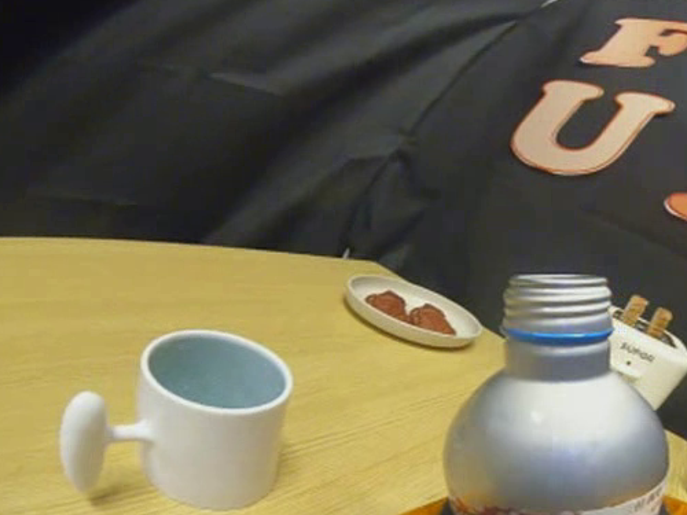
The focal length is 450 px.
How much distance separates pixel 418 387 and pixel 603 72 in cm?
79.0

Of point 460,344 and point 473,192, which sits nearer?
point 460,344

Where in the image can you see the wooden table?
[50, 317]

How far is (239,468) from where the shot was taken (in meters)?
0.185

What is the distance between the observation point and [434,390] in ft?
1.405

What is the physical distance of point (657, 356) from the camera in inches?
14.28

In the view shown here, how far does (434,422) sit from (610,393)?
0.304m

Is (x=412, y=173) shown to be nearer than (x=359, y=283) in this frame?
No

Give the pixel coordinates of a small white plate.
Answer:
(410, 311)

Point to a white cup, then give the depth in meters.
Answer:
(215, 420), 0.166 meters

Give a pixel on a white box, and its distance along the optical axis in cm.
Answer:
[650, 356], 36.4 cm

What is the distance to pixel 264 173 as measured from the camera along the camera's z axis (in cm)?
82.9

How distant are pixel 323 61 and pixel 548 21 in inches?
20.68

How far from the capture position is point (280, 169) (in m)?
0.844

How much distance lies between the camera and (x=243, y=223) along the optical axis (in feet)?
2.781

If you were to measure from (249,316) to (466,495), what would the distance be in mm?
383

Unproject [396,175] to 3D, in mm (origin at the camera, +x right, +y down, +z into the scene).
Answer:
(104, -207, 986)

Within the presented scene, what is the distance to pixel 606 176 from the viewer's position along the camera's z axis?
2.310ft

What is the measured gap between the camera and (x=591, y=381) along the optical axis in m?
0.090

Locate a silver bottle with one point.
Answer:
(554,455)

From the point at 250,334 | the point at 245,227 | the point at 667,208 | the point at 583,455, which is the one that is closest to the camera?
the point at 583,455

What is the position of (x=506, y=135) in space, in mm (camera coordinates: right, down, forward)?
(313, -305, 882)
